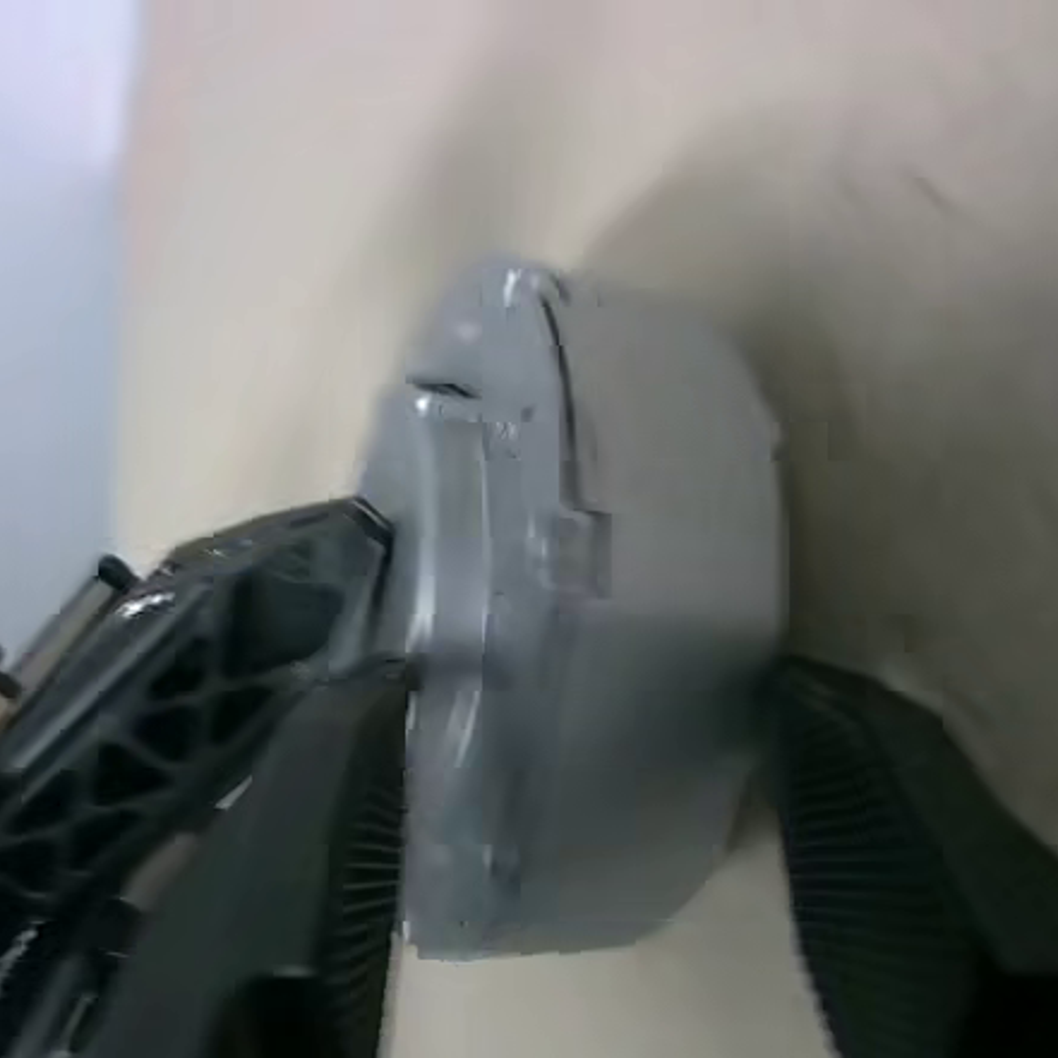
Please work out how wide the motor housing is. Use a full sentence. The real-world width of the motor housing is close to 1.7 inches.
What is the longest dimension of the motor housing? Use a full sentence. In real life, the motor housing is about 2.9 inches long.
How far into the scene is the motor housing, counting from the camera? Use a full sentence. The estimated depth of the motor housing from the camera is 3.5 inches.
